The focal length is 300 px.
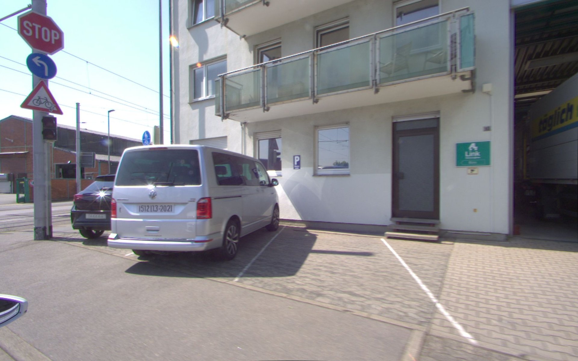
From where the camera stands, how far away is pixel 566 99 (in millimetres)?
7356

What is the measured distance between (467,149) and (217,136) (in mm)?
7748

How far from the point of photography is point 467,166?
21.4ft

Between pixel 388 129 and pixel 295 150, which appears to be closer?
pixel 388 129

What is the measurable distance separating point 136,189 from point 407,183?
6019 millimetres

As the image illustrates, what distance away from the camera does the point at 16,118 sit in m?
34.8

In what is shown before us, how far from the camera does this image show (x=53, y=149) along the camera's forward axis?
33.4 m

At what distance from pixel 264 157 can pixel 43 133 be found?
1415 inches

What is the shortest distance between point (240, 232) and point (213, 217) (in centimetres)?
115

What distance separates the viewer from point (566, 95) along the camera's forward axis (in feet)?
24.3

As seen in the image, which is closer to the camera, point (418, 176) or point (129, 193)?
point (129, 193)

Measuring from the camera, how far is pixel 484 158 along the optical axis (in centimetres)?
634

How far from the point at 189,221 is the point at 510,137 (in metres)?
6.52

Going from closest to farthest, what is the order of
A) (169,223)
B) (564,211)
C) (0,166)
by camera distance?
(169,223)
(564,211)
(0,166)

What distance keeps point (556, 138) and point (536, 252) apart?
14.2ft

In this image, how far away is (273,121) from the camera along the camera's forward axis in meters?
9.30

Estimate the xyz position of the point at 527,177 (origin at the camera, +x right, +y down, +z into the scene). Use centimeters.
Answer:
(909, -33, 1128)

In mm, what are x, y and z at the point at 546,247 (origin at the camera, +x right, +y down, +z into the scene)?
(4949, 1132, 5686)

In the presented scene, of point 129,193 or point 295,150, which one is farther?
point 295,150

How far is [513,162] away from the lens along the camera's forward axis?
21.0 ft

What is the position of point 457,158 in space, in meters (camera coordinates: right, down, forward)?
(3.78, -0.60, 6.65)

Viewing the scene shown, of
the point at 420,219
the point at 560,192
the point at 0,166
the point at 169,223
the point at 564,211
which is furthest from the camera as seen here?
the point at 0,166

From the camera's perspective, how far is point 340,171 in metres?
8.28
